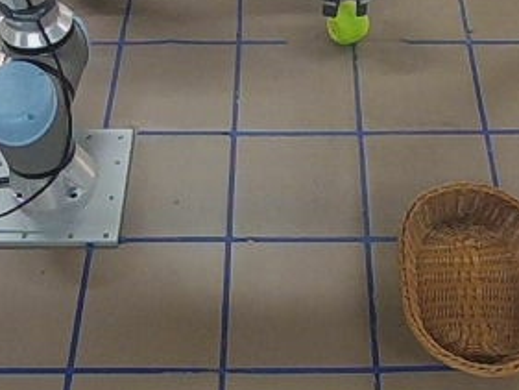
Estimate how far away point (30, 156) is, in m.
1.077
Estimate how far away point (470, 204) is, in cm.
116.7
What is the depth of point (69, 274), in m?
1.152
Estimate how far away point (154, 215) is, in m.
1.213
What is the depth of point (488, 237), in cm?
116.1
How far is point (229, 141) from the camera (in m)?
1.295
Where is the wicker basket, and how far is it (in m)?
(490, 307), 1.096 m
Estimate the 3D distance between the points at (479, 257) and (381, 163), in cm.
26.1
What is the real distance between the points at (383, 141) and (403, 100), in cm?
11.3
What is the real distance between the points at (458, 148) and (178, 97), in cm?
55.5
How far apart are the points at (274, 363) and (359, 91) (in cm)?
59.7
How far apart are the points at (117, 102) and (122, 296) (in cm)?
43.5
